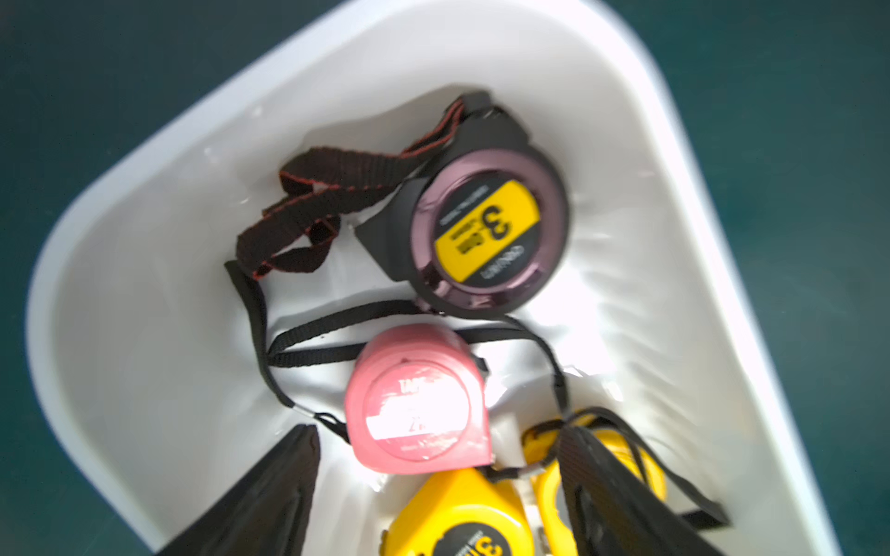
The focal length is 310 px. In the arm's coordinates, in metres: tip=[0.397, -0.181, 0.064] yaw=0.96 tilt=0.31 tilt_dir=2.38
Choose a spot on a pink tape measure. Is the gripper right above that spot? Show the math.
Pink tape measure: pixel (416, 402)
Going straight down, the gripper lands at: (438, 402)
Gap right in the image ≈ -0.009 m
Gap up in the image ≈ 0.000 m
Image right, in the arm's axes = (cos(yaw), sin(yaw)) = (cos(0.96), sin(0.96)) = (0.574, 0.819)
Image up, in the arm's axes = (-sin(yaw), cos(yaw)) = (-0.819, 0.574)
Move = gap right × image right + gap up × image up = -0.009 × (0.574, 0.819) + 0.000 × (-0.819, 0.574) = (-0.005, -0.007) m
Goal = tip + move = (0.397, -0.181) + (-0.005, -0.007) = (0.392, -0.188) m
Distance to move = √((-0.005)² + (-0.007)²) = 0.009 m
Lined up (within 0.02 m)? 0.009 < 0.02, so yes
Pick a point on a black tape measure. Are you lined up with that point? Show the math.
Black tape measure: pixel (486, 230)
Going straight down, the gripper lands at: (438, 402)
Gap right in the image ≈ 0.015 m
Gap up in the image ≈ 0.061 m
Image right, in the arm's axes = (cos(yaw), sin(yaw)) = (cos(0.96), sin(0.96)) = (0.574, 0.819)
Image up, in the arm's axes = (-sin(yaw), cos(yaw)) = (-0.819, 0.574)
Move = gap right × image right + gap up × image up = 0.015 × (0.574, 0.819) + 0.061 × (-0.819, 0.574) = (-0.041, 0.047) m
Goal = tip + move = (0.397, -0.181) + (-0.041, 0.047) = (0.356, -0.134) m
Distance to move = √((-0.041)² + 0.047²) = 0.062 m
Lined up (within 0.02 m)? 0.062 ≥ 0.02, so no
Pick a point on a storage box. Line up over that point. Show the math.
Storage box: pixel (97, 250)
Going straight down, the gripper lands at: (438, 402)
Gap right in the image ≈ -0.083 m
Gap up in the image ≈ 0.058 m
Image right, in the arm's axes = (cos(yaw), sin(yaw)) = (cos(0.96), sin(0.96)) = (0.574, 0.819)
Image up, in the arm's axes = (-sin(yaw), cos(yaw)) = (-0.819, 0.574)
Move = gap right × image right + gap up × image up = -0.083 × (0.574, 0.819) + 0.058 × (-0.819, 0.574) = (-0.095, -0.035) m
Goal = tip + move = (0.397, -0.181) + (-0.095, -0.035) = (0.302, -0.216) m
Distance to move = √((-0.095)² + (-0.035)²) = 0.101 m
Already lined up (within 0.02 m)? 0.101 ≥ 0.02, so no
